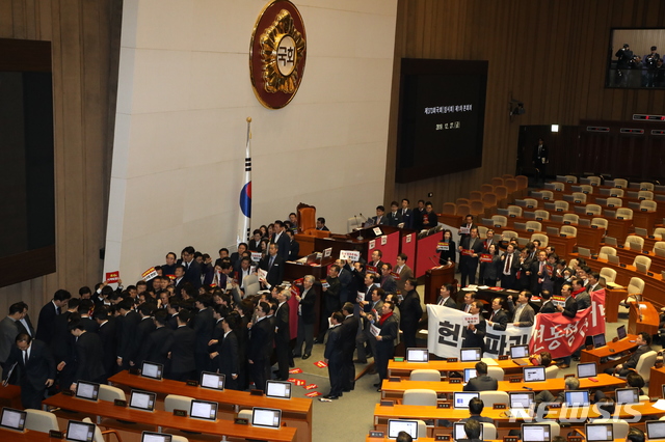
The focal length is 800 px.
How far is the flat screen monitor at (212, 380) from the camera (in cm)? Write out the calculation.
Endpoints: (200, 381), (225, 381)
Real size ≈ 31.8 cm
Apparent size = 225 - 200 = 25 px
Distance = focal length × real size / apparent size = 800 × 31.8 / 25 = 1017.6 cm
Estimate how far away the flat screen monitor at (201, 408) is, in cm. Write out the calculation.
Endpoints: (190, 408), (217, 412)
Real size ≈ 31.8 cm
Apparent size = √((217 - 190)² + (412 - 408)²) = 27 px
Distance = focal length × real size / apparent size = 800 × 31.8 / 27 = 942.2 cm
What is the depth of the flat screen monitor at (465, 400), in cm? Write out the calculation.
Endpoints: (453, 396), (479, 396)
Real size ≈ 32.3 cm
Apparent size = 479 - 453 = 26 px
Distance = focal length × real size / apparent size = 800 × 32.3 / 26 = 993.8 cm
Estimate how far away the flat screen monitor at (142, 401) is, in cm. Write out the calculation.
Endpoints: (129, 398), (155, 402)
Real size ≈ 30.7 cm
Apparent size = √((155 - 129)² + (402 - 398)²) = 26 px
Distance = focal length × real size / apparent size = 800 × 30.7 / 26 = 944.6 cm
